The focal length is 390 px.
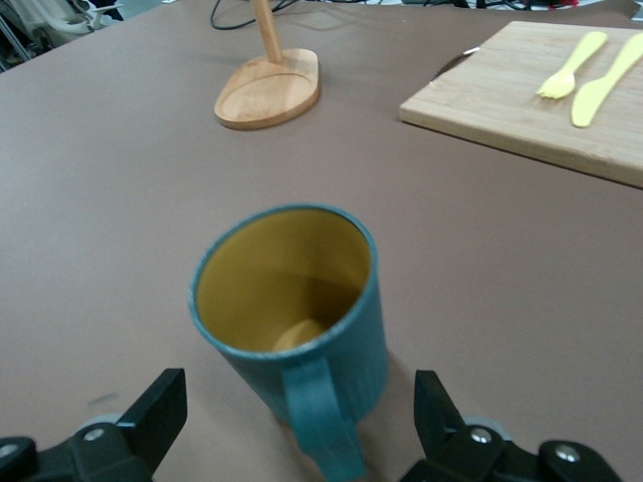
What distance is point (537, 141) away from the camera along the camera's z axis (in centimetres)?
31.9

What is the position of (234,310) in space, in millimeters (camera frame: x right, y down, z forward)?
(-45, 33, 196)

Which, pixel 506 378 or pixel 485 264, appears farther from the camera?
pixel 485 264

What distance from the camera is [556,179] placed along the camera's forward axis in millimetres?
306

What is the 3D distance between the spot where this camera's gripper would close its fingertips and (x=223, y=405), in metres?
0.090

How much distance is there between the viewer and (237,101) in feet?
1.654

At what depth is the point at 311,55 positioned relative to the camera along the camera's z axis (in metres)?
0.562

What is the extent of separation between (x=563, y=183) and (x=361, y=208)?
0.159m

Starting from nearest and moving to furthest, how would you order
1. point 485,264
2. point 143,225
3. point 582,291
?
1. point 582,291
2. point 485,264
3. point 143,225

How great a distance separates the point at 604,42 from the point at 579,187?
8.59 inches

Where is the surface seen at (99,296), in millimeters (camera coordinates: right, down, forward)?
(-184, 42, 317)

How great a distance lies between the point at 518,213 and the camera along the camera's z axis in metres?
0.289

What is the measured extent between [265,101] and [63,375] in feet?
1.195

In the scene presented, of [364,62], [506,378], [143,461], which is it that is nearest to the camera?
[143,461]

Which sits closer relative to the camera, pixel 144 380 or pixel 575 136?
pixel 144 380

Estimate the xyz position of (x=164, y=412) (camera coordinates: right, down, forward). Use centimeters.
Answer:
(-5.4, 5.6, 13.0)

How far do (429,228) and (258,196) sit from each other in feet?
0.534

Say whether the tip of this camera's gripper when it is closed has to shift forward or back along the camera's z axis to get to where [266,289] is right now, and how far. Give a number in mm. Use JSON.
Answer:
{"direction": "forward", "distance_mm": 50}

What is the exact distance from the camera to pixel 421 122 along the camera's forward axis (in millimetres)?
390

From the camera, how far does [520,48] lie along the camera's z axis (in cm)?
43.7

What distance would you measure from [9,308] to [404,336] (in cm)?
33.1

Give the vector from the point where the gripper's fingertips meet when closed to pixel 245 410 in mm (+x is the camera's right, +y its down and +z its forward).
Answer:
(-36, 34, 62)

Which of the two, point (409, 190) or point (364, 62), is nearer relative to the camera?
point (409, 190)

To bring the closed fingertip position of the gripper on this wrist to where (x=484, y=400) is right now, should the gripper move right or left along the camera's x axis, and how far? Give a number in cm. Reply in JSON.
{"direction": "right", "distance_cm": 9.5}

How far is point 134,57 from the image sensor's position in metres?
0.785

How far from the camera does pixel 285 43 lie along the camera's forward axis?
2.152 feet

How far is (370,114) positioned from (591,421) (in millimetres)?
345
